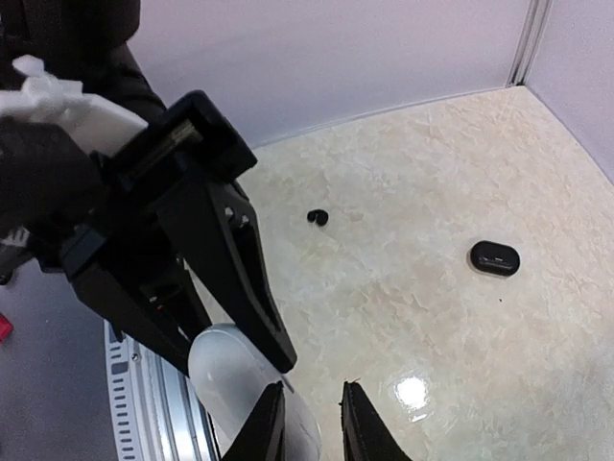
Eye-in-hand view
Operator: how far away is the spot at pixel (29, 275) from the camera in this shot
[1] 43.9 cm
[2] 20.4 cm
Robot: 1
Operator: how far apart the spot at pixel (457, 279) and the spot at pixel (589, 308)
[1] 20.2 cm
[2] 13.2 cm
Robot: 1
Operator: Camera distance of the spot at pixel (457, 279)?
[1] 23.8 cm
[2] 10.2 cm
[3] 36.2 cm
[4] 15.6 cm
Robot: 3
Operator: Is the spot at pixel (457, 424) farther from the camera than the spot at pixel (453, 282), or is it the other way around?
[1] the spot at pixel (453, 282)
[2] the spot at pixel (457, 424)
Robot: 1
Operator: What is the distance between the camera and the spot at pixel (492, 273)?
[1] 35.2 cm
[2] 169.3 cm
[3] 16.1 cm
[4] 77.2 cm
Robot: 1
